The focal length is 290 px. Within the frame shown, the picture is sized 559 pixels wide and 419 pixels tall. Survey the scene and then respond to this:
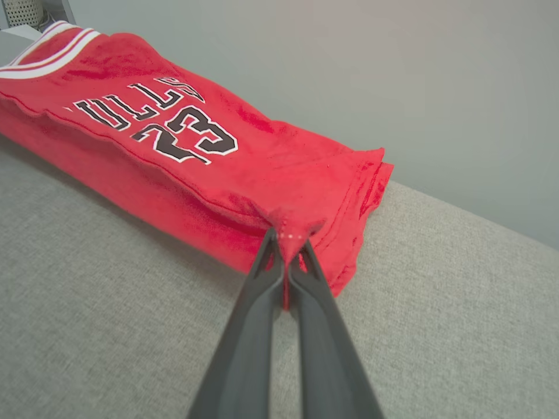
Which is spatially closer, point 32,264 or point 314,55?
point 32,264

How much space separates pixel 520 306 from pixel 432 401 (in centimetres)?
12.5

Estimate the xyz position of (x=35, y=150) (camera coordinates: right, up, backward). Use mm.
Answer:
(-199, 48, -223)

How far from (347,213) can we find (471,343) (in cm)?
12.6

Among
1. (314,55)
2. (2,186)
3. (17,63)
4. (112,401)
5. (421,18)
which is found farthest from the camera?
(314,55)

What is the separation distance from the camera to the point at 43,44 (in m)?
0.298

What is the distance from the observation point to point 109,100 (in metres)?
0.278

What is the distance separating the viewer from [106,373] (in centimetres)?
15.2

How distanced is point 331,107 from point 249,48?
16.8 centimetres

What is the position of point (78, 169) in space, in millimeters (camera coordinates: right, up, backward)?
(-154, 31, -212)

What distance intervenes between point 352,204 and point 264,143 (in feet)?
0.378

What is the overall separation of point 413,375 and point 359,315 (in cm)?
4.7

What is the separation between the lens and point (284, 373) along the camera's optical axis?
0.545ft

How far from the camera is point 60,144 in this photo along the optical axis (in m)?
0.214

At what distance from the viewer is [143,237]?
206mm

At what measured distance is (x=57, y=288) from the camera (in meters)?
0.175

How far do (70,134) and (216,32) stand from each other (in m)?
0.368

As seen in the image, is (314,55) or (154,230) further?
(314,55)

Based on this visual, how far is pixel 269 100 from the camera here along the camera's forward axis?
20.58 inches

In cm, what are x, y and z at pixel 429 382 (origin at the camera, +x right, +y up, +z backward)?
(9.5, -10.9, -17.9)

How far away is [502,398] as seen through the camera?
0.180 metres

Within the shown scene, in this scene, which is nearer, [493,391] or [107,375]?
[107,375]

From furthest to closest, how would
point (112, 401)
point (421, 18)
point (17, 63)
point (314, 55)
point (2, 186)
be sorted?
point (314, 55), point (421, 18), point (17, 63), point (2, 186), point (112, 401)
